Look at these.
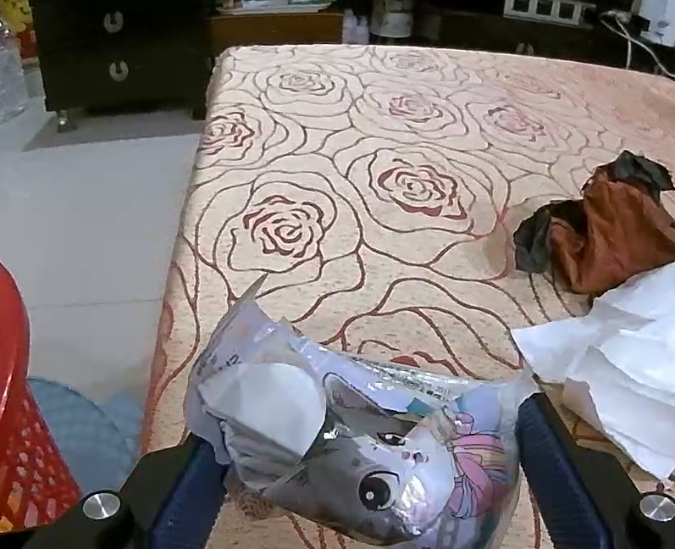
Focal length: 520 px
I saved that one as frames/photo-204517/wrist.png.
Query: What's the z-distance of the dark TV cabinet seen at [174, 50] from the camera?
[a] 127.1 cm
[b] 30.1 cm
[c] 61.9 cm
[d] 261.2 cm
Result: a
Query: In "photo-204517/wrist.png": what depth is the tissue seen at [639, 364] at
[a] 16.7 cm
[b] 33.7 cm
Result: a
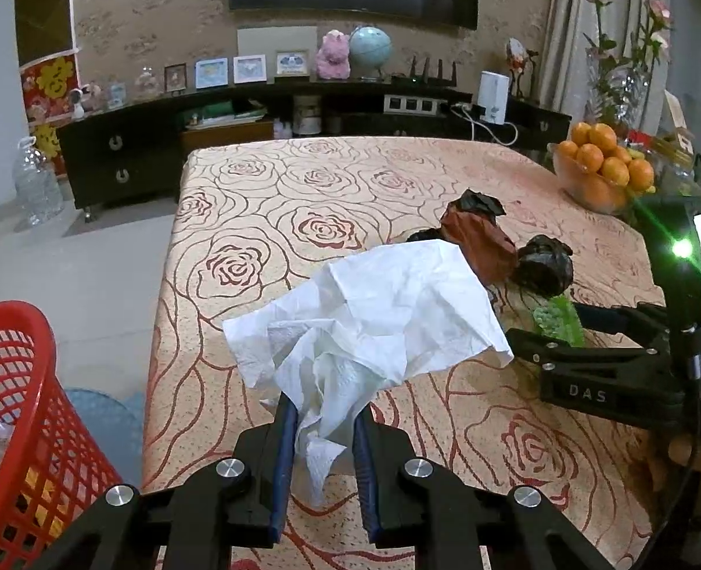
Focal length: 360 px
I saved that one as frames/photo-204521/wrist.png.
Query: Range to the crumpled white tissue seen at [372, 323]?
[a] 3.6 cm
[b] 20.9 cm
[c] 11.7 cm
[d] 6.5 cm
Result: c
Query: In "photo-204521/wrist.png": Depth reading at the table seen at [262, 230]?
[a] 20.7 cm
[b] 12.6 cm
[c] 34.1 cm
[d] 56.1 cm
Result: c
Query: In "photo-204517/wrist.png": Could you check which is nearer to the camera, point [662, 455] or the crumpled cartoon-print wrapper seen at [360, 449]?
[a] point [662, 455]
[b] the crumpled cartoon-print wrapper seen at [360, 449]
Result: b
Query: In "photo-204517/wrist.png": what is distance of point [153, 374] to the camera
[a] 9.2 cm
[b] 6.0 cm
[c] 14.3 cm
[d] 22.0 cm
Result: d
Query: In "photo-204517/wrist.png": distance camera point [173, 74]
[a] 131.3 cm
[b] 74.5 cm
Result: a
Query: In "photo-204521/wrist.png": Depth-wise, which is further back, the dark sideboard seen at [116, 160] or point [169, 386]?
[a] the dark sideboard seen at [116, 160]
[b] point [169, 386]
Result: a
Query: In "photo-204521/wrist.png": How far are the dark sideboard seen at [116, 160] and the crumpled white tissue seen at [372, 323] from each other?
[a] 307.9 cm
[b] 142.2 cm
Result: b
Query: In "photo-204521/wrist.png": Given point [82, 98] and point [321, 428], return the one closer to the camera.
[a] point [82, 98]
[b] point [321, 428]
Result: b
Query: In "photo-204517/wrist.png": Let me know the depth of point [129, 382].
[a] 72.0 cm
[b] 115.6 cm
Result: a
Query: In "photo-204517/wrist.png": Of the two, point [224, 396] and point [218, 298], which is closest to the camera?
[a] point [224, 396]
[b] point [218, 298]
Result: a
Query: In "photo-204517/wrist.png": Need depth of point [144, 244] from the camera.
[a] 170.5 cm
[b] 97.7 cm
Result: b
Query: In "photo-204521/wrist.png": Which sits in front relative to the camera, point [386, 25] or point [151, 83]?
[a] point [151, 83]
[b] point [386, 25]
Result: a
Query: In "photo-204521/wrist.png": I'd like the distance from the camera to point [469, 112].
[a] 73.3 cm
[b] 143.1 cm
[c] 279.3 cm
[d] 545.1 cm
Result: b
